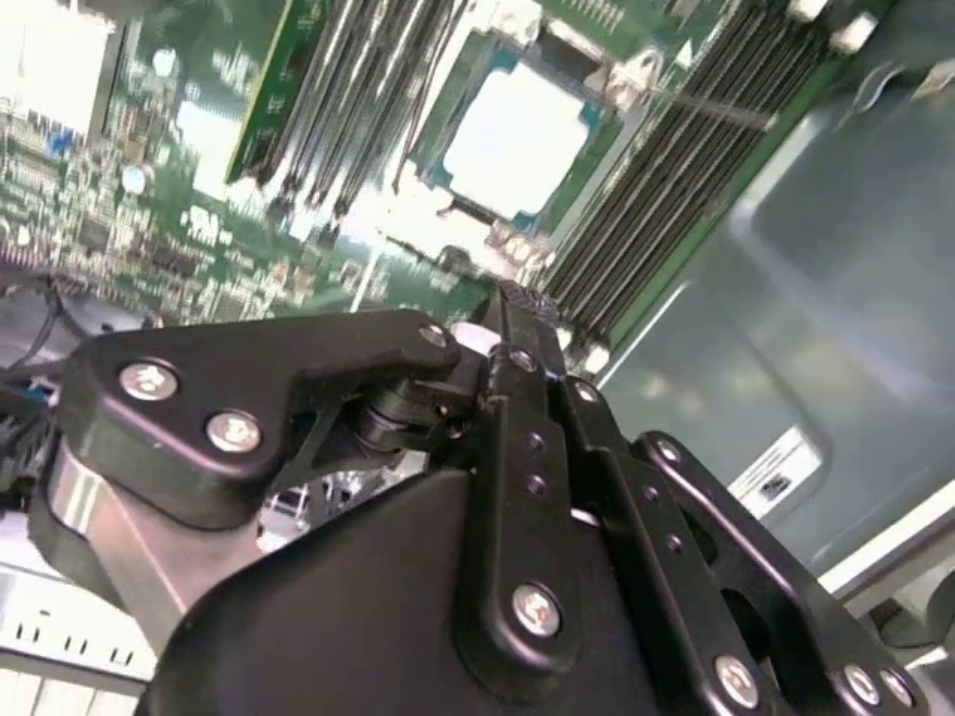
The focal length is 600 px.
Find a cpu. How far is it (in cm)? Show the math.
Location: (515, 139)
Edge pixels: (480, 203), (551, 84)
Apparent size = √((551 − 480)² + (203 − 84)²) = 139 px
Real size ≈ 4.9 cm
Depth = focal length × real size ÷ apparent size = 600 × 4.9 ÷ 139 = 21.2 cm
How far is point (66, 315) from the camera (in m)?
0.257
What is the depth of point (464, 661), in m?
0.061
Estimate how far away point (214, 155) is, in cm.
22.3
